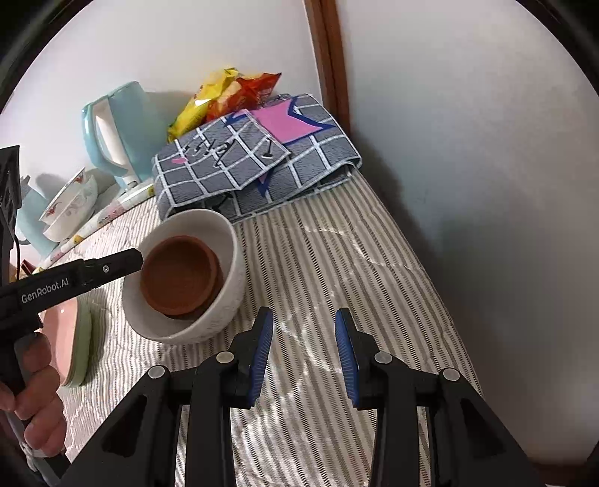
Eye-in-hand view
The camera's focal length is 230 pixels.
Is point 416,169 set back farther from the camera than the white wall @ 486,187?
yes

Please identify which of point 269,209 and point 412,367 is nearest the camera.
point 412,367

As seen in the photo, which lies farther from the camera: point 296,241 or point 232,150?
point 232,150

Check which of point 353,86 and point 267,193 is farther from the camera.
point 353,86

